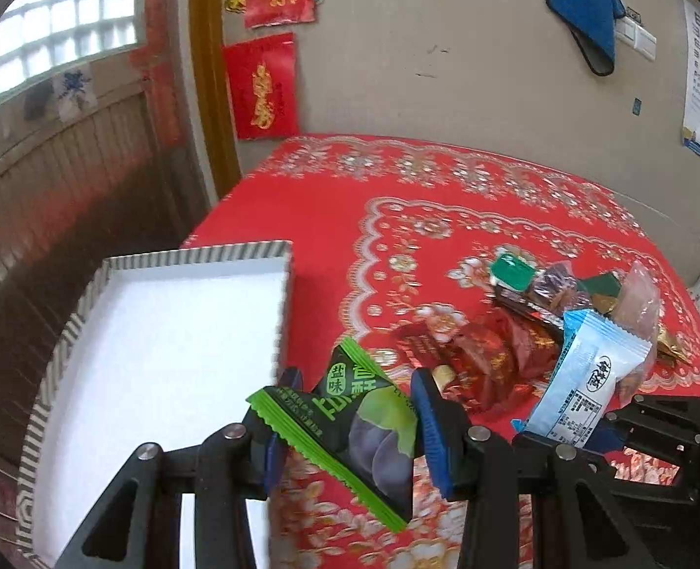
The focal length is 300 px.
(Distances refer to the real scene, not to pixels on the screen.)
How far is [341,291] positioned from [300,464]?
156 mm

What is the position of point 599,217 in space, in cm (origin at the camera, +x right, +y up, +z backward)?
(48.2, 13.8, -42.8)

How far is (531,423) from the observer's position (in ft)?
0.390

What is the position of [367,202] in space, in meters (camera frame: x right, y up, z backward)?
(0.023, 0.111, -0.395)

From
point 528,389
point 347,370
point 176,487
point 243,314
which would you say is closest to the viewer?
point 176,487

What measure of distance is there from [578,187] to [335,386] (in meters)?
0.719

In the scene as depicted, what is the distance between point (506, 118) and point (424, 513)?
72.2 centimetres

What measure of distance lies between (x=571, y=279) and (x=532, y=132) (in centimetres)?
50.8

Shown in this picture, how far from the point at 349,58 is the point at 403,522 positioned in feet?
2.331

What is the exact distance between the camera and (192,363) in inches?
8.43

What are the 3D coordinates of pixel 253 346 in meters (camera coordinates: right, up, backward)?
(-0.078, -0.049, -0.229)

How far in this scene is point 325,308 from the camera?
0.262m

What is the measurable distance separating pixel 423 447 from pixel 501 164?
628mm

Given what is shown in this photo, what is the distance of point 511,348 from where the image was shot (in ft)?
0.690

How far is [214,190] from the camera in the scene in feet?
2.189

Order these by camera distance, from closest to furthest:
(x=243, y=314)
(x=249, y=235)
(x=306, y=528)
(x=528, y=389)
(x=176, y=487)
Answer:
(x=176, y=487) → (x=306, y=528) → (x=528, y=389) → (x=243, y=314) → (x=249, y=235)

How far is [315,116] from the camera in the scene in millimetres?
614

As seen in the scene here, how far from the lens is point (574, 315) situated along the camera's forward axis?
115mm

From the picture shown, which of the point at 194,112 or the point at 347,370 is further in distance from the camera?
the point at 194,112

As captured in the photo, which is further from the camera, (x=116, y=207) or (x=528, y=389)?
(x=116, y=207)

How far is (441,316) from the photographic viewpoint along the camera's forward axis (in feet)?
0.838

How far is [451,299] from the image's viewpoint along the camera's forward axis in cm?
27.0

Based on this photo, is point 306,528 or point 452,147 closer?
point 306,528
